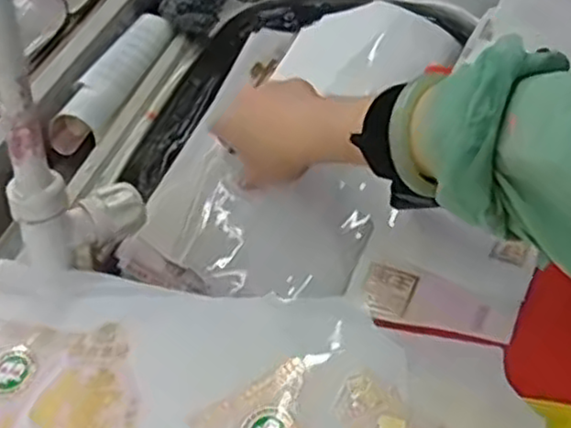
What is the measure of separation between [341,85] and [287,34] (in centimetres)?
8.9

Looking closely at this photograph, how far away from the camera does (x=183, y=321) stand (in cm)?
49.6

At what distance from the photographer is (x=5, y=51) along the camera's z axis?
1.356 ft

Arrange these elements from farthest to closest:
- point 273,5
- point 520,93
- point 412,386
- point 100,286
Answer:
1. point 273,5
2. point 100,286
3. point 412,386
4. point 520,93

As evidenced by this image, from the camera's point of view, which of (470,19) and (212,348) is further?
(470,19)

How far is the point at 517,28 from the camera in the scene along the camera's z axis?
2.226 feet

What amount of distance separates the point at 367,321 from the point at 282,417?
0.083m

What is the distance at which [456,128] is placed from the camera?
0.360m

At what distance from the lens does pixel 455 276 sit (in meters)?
0.492

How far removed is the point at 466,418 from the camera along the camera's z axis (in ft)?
1.376

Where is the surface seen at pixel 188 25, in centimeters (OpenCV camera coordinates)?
(-9.6, -18.9, 71.5)

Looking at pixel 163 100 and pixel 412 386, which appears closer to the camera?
pixel 412 386

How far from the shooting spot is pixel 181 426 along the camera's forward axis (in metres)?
0.450

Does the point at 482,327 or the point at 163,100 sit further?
the point at 163,100

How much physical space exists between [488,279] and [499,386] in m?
0.082

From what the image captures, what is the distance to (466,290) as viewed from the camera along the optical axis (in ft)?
1.591

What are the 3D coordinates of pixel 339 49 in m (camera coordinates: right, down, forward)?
(0.055, -0.166, 0.714)

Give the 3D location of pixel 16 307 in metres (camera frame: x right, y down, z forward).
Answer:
(-0.180, 0.062, 0.511)

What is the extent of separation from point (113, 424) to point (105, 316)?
0.257 feet

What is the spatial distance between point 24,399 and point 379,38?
45.8 centimetres

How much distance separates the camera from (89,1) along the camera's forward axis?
2.417 feet

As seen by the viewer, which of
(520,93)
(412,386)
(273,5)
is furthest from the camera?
(273,5)

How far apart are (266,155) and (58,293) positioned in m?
0.171
